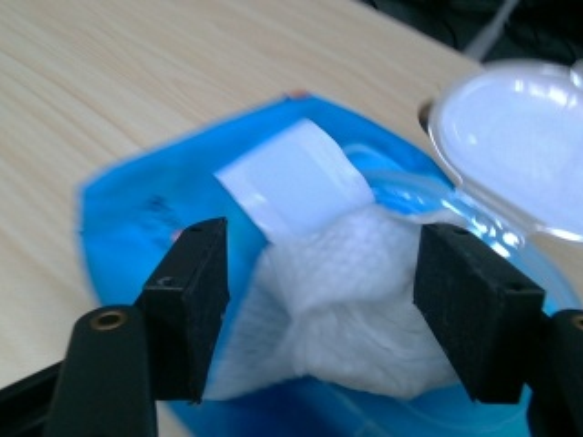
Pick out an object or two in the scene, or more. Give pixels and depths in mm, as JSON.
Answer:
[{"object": "wet wipe", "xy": [354, 319], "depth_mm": 96}]

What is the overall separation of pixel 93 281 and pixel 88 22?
0.731 ft

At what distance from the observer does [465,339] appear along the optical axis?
77 mm

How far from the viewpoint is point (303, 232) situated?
0.124 meters

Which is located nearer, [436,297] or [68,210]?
[436,297]

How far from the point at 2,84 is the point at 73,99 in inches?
1.65

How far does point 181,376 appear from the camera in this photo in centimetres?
7.2

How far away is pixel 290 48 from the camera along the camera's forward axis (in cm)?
28.5

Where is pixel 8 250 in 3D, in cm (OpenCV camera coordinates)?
(-12.8, 1.4, 17.4)

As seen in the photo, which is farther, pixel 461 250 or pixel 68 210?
pixel 68 210

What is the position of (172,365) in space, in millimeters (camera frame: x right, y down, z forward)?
(-22, 27, 71)

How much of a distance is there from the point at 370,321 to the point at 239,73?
0.211 m

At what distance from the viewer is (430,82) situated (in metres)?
0.289

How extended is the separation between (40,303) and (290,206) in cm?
11.9

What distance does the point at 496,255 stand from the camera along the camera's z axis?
8.0cm

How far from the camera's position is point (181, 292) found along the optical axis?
0.223 feet

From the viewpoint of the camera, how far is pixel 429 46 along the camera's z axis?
314 mm

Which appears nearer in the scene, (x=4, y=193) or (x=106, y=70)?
(x=4, y=193)
